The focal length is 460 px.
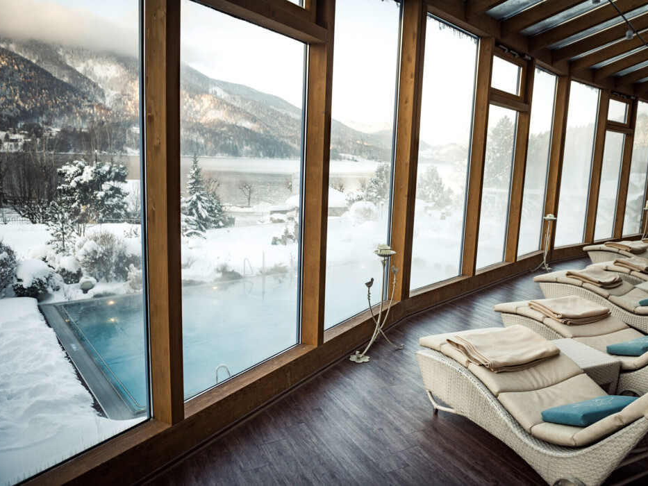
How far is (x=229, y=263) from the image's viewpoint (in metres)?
2.94

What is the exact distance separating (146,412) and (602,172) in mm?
8958

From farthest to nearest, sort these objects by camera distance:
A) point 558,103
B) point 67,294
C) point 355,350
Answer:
point 558,103, point 355,350, point 67,294

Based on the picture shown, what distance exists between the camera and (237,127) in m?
2.89

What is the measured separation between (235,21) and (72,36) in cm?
105

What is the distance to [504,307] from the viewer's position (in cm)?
404

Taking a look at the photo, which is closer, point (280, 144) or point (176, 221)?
point (176, 221)

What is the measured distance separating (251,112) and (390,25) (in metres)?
2.01

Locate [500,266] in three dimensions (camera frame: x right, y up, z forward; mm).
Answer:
(2501, -339, 6556)

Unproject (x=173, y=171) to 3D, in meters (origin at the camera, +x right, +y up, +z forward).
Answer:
(-0.74, 0.36, 2.30)

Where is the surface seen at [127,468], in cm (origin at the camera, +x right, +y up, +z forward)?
(-97, -111, 229)

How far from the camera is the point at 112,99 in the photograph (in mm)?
2179

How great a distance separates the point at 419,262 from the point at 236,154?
9.43ft

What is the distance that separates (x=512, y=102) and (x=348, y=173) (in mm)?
3362

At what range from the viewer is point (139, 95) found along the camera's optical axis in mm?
2280

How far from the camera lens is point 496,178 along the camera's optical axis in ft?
20.8

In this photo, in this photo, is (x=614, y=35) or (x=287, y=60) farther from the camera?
(x=614, y=35)

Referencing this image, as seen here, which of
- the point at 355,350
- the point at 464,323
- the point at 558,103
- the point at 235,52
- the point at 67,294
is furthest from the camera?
the point at 558,103

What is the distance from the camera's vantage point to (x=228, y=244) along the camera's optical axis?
9.56 ft

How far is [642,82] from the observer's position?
8.70m

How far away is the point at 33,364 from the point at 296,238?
188cm

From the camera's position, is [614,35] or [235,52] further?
[614,35]

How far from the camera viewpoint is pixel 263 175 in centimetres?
312
